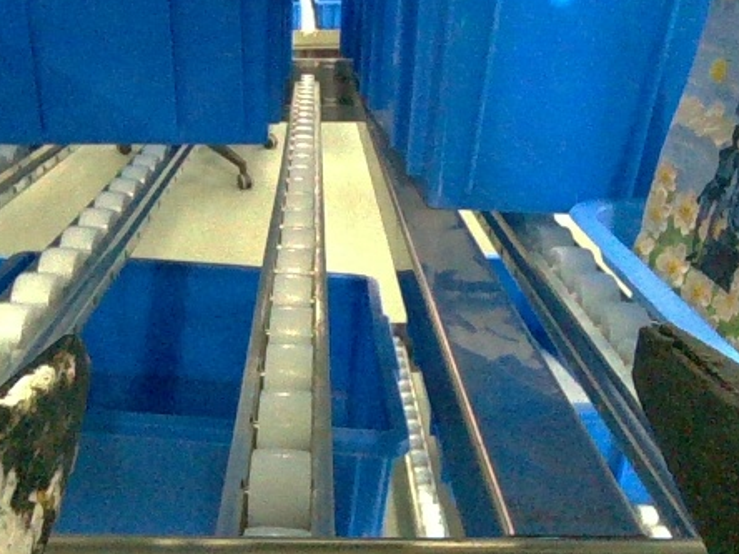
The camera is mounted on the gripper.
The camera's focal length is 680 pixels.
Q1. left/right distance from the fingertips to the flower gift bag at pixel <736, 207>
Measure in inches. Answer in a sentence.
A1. To line the gripper up with the flower gift bag at pixel <736, 207>, it needs to move 6.8 inches to the right.

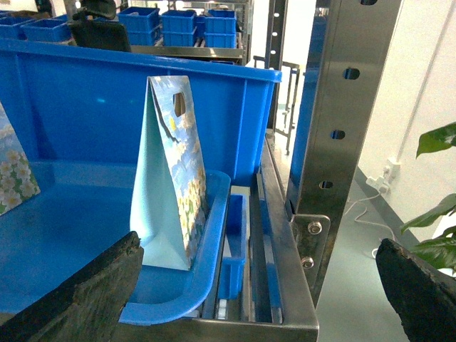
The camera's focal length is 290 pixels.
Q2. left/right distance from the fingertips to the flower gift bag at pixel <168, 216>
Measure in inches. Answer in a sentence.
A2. To line the gripper up with the flower gift bag at pixel <168, 216>, it needs to move 2.6 inches to the left.

